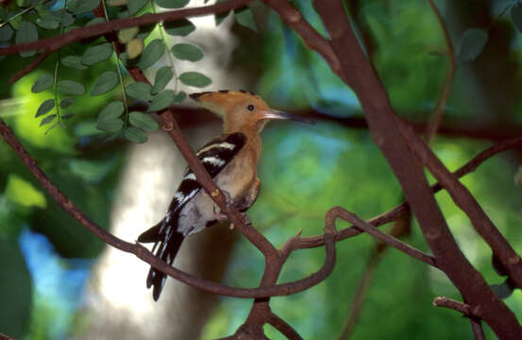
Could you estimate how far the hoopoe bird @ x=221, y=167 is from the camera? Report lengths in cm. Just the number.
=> 92.9
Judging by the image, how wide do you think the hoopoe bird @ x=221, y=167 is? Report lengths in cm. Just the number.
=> 7.5
